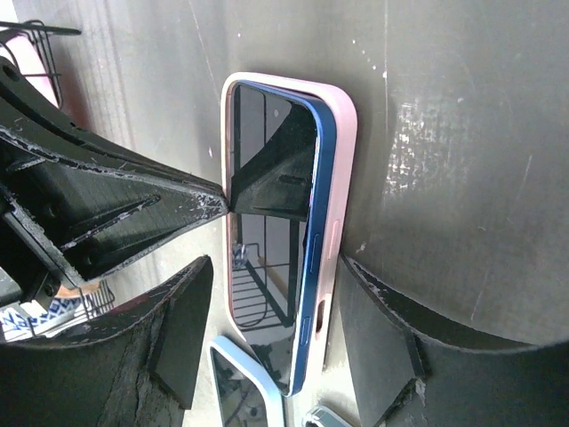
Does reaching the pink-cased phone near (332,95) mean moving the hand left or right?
Right
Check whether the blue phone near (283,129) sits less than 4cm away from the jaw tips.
No
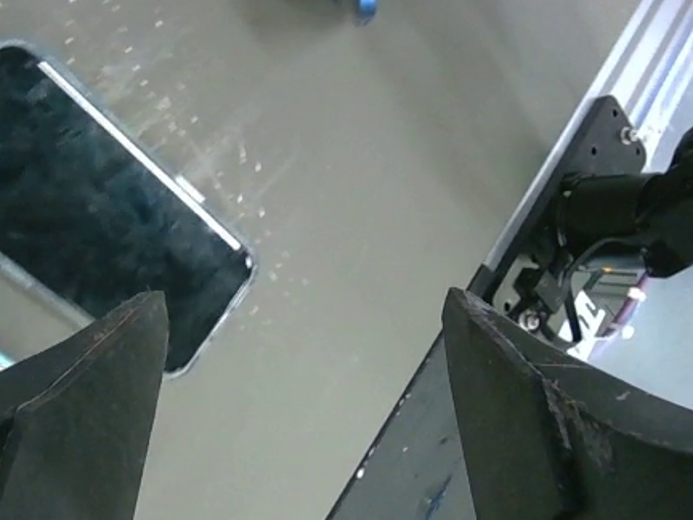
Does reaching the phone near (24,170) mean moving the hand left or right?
Left
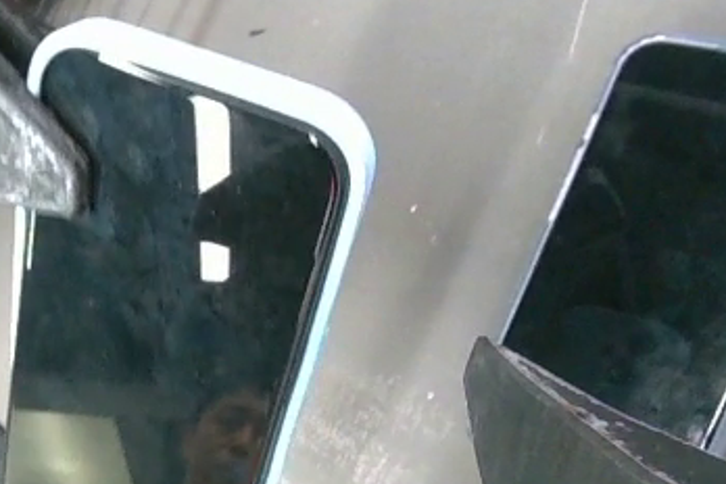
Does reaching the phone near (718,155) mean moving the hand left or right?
Right
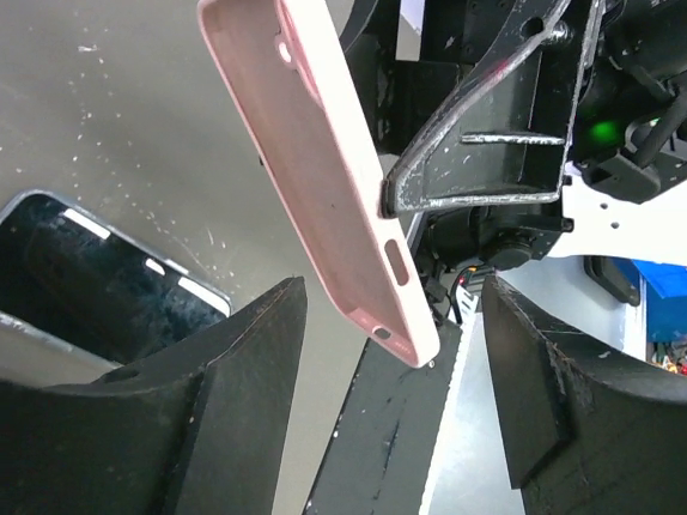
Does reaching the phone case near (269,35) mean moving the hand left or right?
Left
